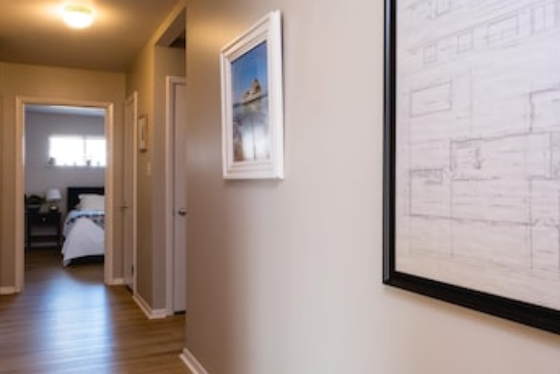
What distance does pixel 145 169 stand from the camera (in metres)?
4.38

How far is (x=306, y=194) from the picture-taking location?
67.9 inches

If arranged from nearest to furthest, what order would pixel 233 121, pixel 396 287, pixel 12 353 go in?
pixel 396 287, pixel 233 121, pixel 12 353

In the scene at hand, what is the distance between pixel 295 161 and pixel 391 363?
79 centimetres

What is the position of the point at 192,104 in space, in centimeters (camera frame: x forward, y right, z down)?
(297, -56, -53)

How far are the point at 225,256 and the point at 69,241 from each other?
481 cm

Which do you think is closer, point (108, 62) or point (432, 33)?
point (432, 33)

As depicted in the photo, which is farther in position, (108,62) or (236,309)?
(108,62)

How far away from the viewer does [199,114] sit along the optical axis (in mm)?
2858

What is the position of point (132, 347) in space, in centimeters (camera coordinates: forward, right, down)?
(325, -105, 114)

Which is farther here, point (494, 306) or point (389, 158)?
point (389, 158)

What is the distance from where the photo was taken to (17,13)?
3.38 metres

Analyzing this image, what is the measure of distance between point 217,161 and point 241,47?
683 millimetres

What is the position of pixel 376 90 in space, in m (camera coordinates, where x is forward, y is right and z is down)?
(1.36, 0.27, -0.28)

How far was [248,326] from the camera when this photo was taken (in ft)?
7.28

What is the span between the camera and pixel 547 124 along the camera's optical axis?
91 cm

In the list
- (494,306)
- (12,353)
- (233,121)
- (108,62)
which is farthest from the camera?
(108,62)

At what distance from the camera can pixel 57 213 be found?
8.07 metres

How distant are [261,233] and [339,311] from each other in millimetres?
638

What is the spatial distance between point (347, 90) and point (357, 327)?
736 mm

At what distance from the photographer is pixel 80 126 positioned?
28.8 ft

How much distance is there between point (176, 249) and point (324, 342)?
8.63ft

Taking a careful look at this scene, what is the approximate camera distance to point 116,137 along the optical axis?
5283mm
